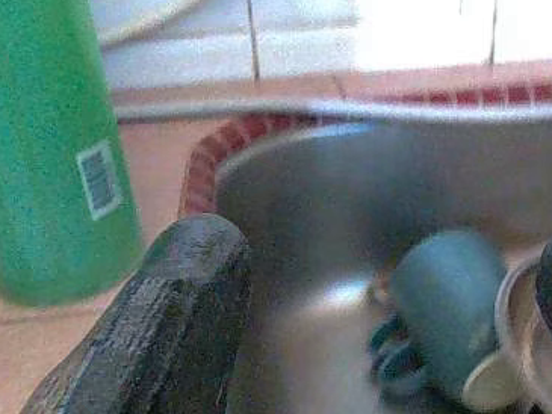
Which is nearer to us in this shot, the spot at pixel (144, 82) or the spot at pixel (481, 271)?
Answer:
the spot at pixel (481, 271)
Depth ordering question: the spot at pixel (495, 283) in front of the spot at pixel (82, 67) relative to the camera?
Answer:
no
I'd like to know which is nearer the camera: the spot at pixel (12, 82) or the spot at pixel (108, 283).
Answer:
the spot at pixel (12, 82)
